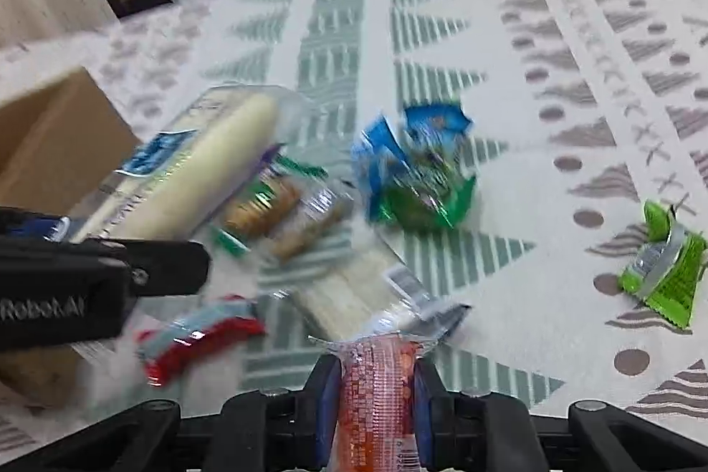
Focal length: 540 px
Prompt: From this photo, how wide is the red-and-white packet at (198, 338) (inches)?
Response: roughly 1.0 inches

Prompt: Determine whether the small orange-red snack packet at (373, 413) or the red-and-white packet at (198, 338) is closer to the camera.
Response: the small orange-red snack packet

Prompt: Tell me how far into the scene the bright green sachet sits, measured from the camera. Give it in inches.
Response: roughly 9.2 inches

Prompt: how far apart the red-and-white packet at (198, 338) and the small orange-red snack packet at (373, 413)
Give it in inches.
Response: roughly 6.8 inches

